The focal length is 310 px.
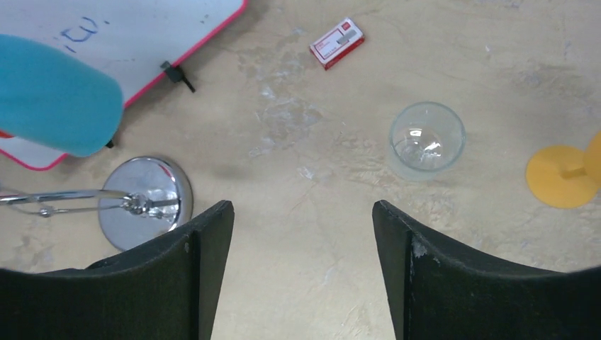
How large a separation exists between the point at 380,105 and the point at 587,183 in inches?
10.00

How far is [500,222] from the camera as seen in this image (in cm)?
36.2

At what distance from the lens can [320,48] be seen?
16.69 inches

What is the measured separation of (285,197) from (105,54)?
313mm

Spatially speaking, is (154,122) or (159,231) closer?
(159,231)

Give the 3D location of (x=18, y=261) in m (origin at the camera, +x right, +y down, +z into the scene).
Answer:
(-0.459, 0.137, 0.486)

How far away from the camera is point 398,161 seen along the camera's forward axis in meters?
0.393

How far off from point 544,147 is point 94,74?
48.2cm

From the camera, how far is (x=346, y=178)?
0.405 meters

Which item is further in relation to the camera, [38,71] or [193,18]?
[193,18]

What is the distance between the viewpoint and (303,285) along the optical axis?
0.395 meters

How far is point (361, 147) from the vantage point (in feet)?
1.336

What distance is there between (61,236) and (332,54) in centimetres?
49.9

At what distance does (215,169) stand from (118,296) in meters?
0.397

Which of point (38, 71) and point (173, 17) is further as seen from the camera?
point (173, 17)

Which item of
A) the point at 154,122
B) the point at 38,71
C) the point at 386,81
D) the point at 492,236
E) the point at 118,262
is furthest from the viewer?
the point at 154,122

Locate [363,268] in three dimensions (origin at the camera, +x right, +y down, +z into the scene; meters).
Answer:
(0.072, 0.117, 0.384)

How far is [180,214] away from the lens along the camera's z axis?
0.426 meters

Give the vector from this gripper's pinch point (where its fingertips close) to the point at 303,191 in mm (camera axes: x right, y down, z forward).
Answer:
(-2, 7, 264)

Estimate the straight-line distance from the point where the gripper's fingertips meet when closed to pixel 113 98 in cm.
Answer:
22.4

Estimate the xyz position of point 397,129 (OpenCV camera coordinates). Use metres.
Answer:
(0.116, -0.058, 0.392)

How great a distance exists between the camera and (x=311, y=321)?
0.387 metres

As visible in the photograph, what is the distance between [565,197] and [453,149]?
0.133 m

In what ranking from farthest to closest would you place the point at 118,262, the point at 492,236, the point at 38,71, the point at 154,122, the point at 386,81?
the point at 154,122, the point at 386,81, the point at 492,236, the point at 38,71, the point at 118,262

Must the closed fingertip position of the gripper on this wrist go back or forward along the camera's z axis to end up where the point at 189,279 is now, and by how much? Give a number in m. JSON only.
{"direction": "back", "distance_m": 0.056}

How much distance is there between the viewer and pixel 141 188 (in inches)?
17.21

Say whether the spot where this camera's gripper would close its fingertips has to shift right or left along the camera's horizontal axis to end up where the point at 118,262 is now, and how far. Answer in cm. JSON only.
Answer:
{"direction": "left", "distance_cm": 4.6}
